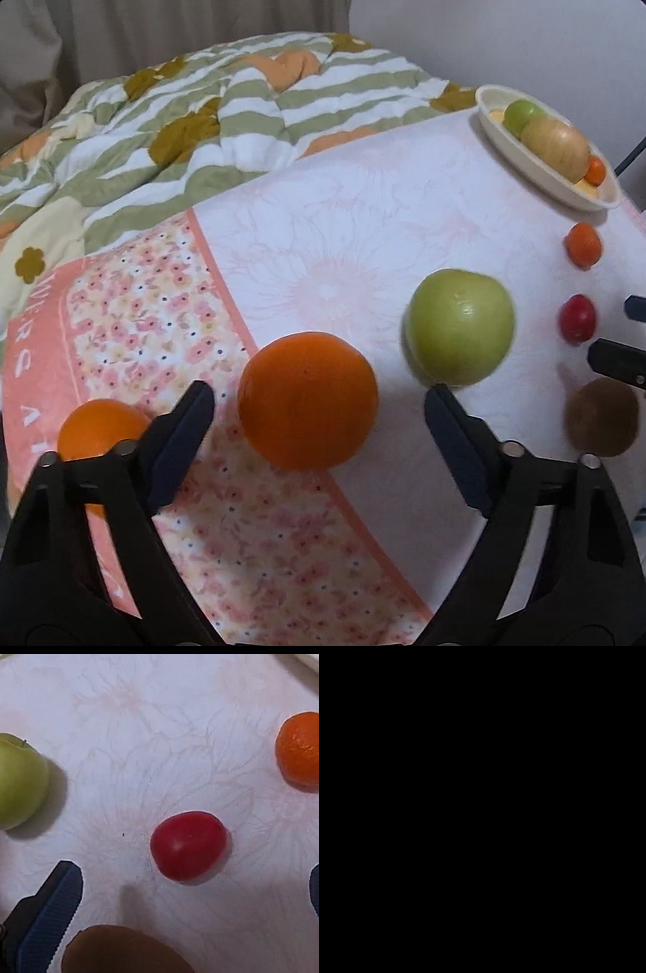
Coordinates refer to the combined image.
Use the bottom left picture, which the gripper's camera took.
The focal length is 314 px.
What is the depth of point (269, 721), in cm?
17.2
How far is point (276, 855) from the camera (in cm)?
14.4
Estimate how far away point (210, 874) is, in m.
0.146
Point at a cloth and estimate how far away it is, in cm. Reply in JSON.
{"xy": [142, 680], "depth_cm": 19.8}
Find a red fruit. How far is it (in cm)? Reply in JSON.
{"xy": [188, 846], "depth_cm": 13.1}
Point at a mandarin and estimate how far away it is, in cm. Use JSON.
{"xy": [310, 750], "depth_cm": 13.4}
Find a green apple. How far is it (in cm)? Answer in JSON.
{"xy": [4, 781], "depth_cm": 13.7}
